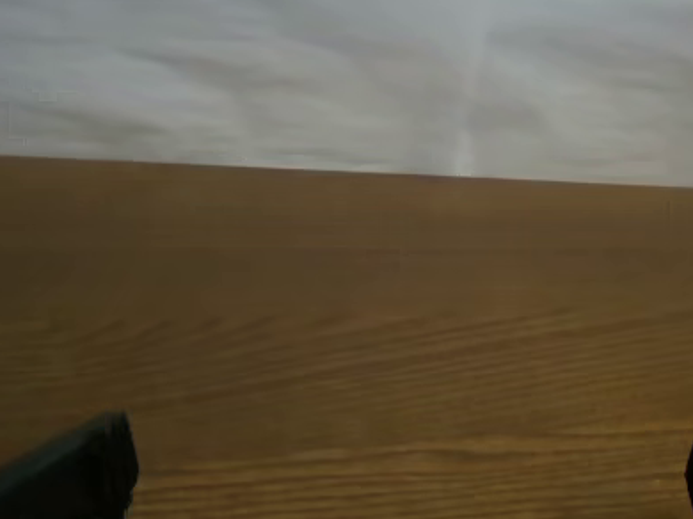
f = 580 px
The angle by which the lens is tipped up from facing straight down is 58°.
